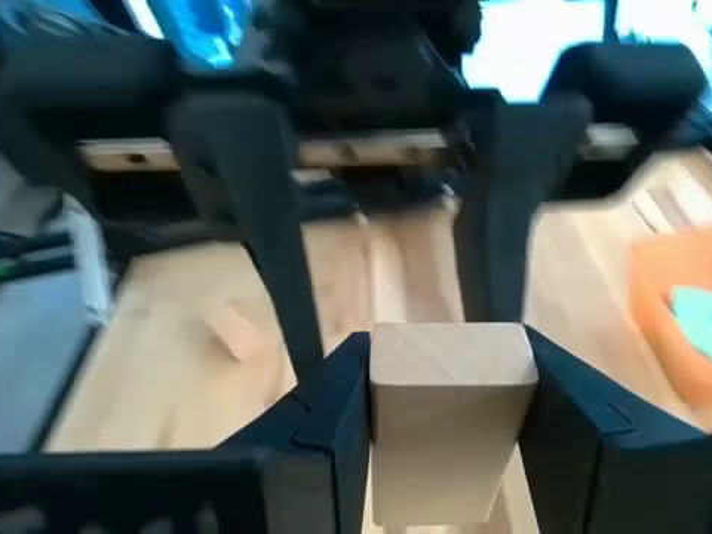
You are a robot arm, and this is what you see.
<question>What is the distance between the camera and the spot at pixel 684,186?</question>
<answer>50.7 cm.</answer>
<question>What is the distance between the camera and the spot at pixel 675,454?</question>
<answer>4.6 cm.</answer>
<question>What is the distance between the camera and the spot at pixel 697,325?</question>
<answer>35.2 cm.</answer>
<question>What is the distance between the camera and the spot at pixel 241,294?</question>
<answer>55.7 cm.</answer>
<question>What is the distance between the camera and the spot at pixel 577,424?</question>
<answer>6.6 cm.</answer>
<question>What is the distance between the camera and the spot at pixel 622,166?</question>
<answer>15.8 cm.</answer>
